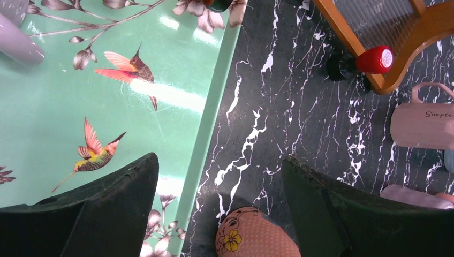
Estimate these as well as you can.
In image terms, is the green tray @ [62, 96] left of the end effector? True or false? true
Where's the mug @ [421, 128] relative to the claw, left or right? Tell me briefly. Right.
depth of the mug @ [421, 128]
A rough figure will do. Tell me briefly. It's roughly 39 centimetres from the lens.
What's the distance to the green tray from the camera position? A rough figure will do. Tell me briefly. 21 centimetres from the camera.
